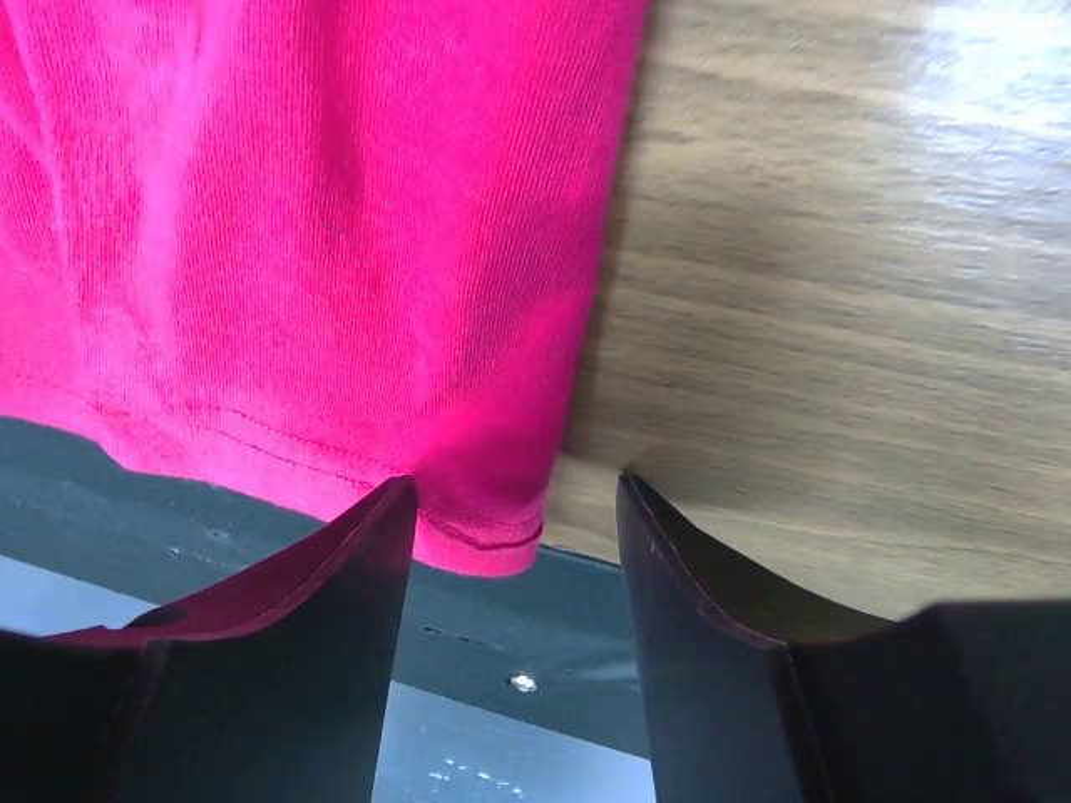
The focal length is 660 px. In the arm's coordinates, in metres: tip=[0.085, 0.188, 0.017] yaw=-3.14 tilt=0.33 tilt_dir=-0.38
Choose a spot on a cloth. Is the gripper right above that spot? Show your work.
Cloth: pixel (303, 225)
Spot straight below the gripper: (513, 491)
Error right in the picture ≈ -0.035 m
Error up in the picture ≈ 0.062 m
Picture right, in the arm's axes = (cos(yaw), sin(yaw)) = (cos(-3.14), sin(-3.14)) = (-1.000, -0.002)
Picture up, in the arm's axes = (-sin(yaw), cos(yaw)) = (0.002, -1.000)
Move = error right × picture right + error up × picture up = -0.035 × (-1.000, -0.002) + 0.062 × (0.002, -1.000) = (0.035, -0.062) m
Target = tip + move = (0.085, 0.188) + (0.035, -0.062) = (0.120, 0.126) m
Distance to move = √(0.035² + (-0.062)²) = 0.071 m
Lined up (within 0.02 m)? 0.071 ≥ 0.02, so no
